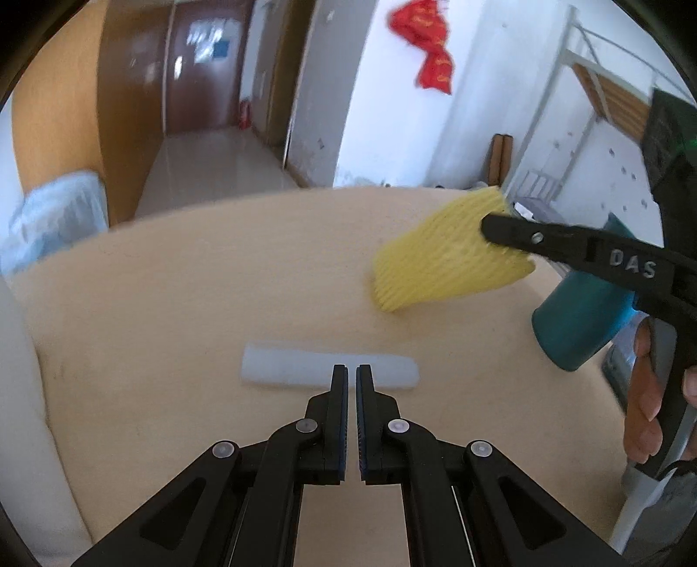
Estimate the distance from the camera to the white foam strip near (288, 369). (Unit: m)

0.146

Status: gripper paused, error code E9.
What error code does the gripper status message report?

The gripper status message reports error code E9.

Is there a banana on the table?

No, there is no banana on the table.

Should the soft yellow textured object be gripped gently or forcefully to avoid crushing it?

Gently

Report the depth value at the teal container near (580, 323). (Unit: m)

0.171

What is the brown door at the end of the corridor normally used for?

Entering and leaving a room

